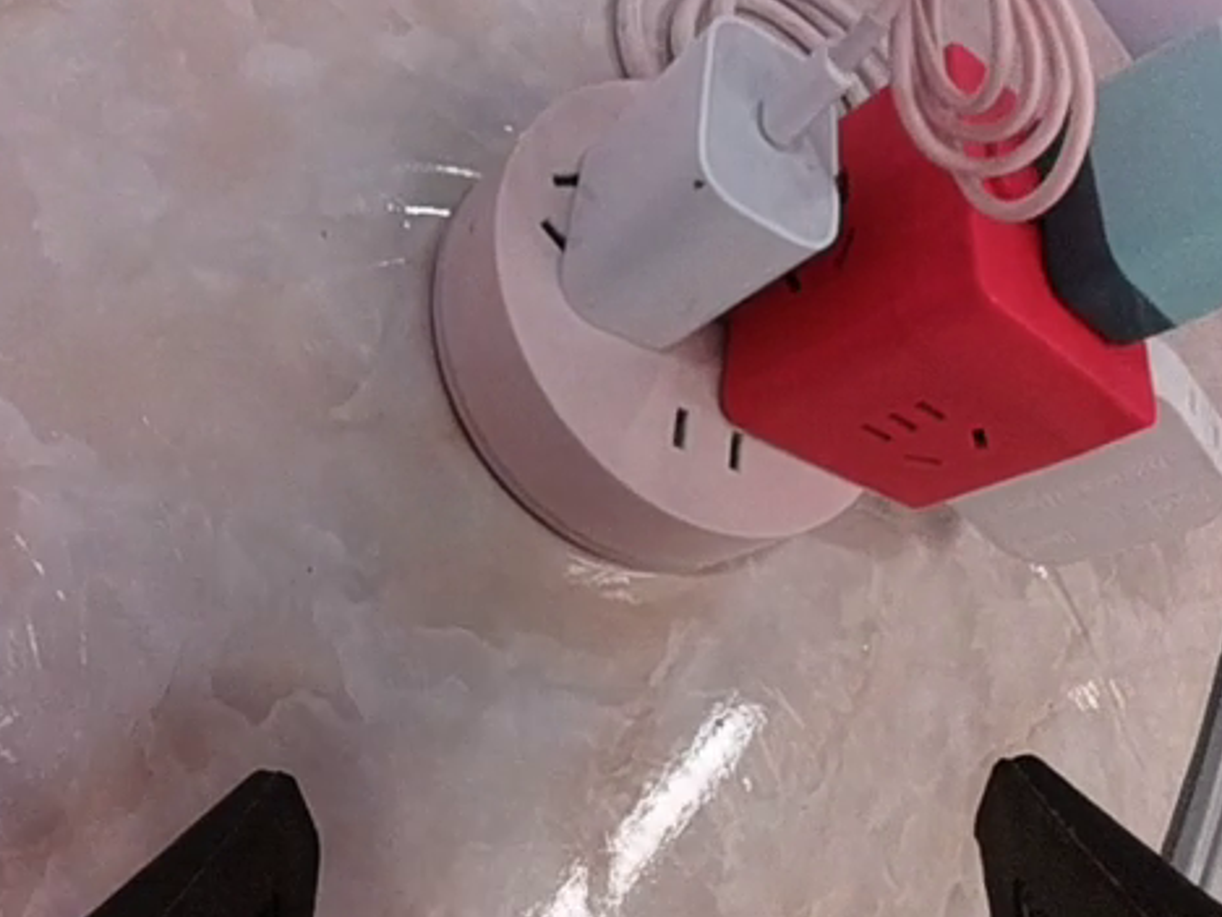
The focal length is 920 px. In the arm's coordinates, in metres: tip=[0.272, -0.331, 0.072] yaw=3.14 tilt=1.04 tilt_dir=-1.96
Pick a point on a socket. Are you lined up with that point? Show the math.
Socket: pixel (604, 432)
Going straight down, the gripper lands at: (441, 809)
Error right in the image ~ 0.014 m
Error up in the image ~ 0.062 m
Image right, in the arm's axes = (cos(yaw), sin(yaw)) = (cos(3.14), sin(3.14)) = (-1.000, 0.002)
Image up, in the arm's axes = (-sin(yaw), cos(yaw)) = (-0.002, -1.000)
Move = error right * image right + error up * image up = 0.014 * (-1.000, 0.002) + 0.062 * (-0.002, -1.000) = (-0.014, -0.062) m
Goal = tip + move = (0.272, -0.331) + (-0.014, -0.062) = (0.258, -0.393) m
Length of the move = sqrt((-0.014)**2 + (-0.062)**2) = 0.064 m
Lined up (within 0.02 m)? 0.064 >= 0.02, so no
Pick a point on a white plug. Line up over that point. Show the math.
White plug: pixel (695, 210)
Going straight down, the gripper lands at: (441, 809)
Error right in the image ~ 0.009 m
Error up in the image ~ 0.083 m
Image right, in the arm's axes = (cos(yaw), sin(yaw)) = (cos(3.14), sin(3.14)) = (-1.000, 0.002)
Image up, in the arm's axes = (-sin(yaw), cos(yaw)) = (-0.002, -1.000)
Move = error right * image right + error up * image up = 0.009 * (-1.000, 0.002) + 0.083 * (-0.002, -1.000) = (-0.009, -0.083) m
Goal = tip + move = (0.272, -0.331) + (-0.009, -0.083) = (0.263, -0.414) m
Length of the move = sqrt((-0.009)**2 + (-0.083)**2) = 0.083 m
Lined up before moving (within 0.02 m)? 0.083 >= 0.02, so no
